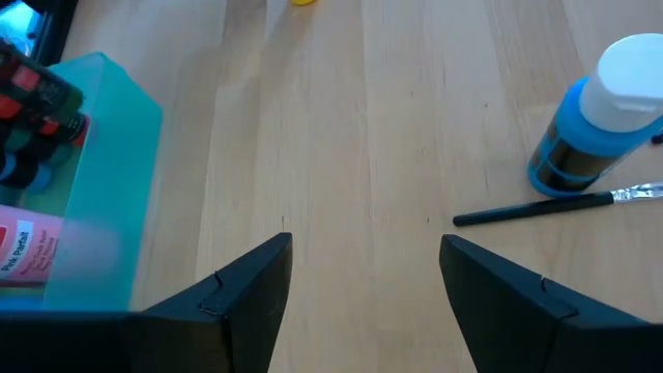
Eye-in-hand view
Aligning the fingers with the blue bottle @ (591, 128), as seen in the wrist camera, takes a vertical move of 33 mm up.
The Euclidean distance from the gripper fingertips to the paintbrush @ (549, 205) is 138 mm.
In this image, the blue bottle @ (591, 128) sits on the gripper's right.
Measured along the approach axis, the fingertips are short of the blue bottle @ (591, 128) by 34 mm.
